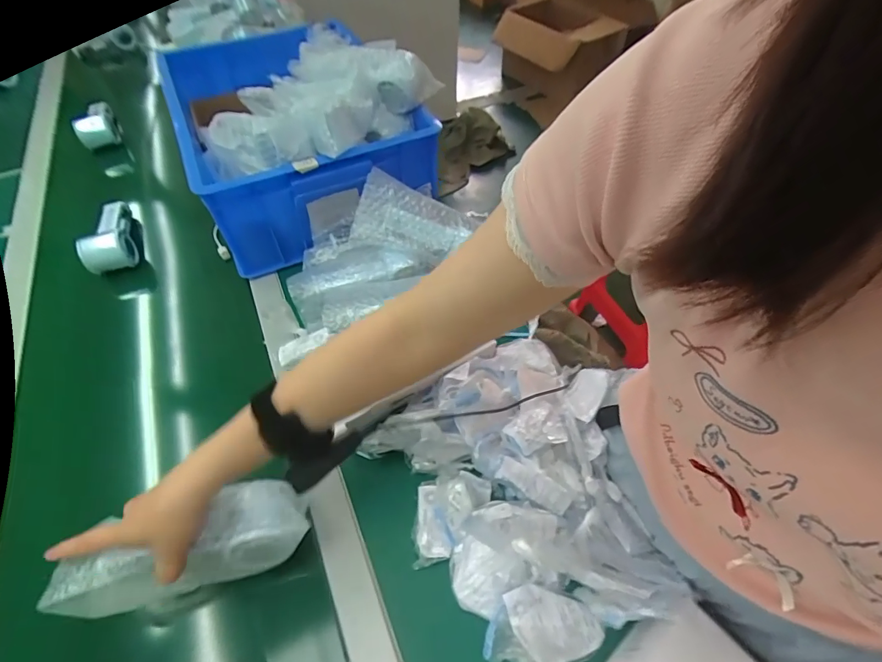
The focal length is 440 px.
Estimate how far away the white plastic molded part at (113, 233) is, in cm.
68.4
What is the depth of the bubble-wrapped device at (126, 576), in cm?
39.6
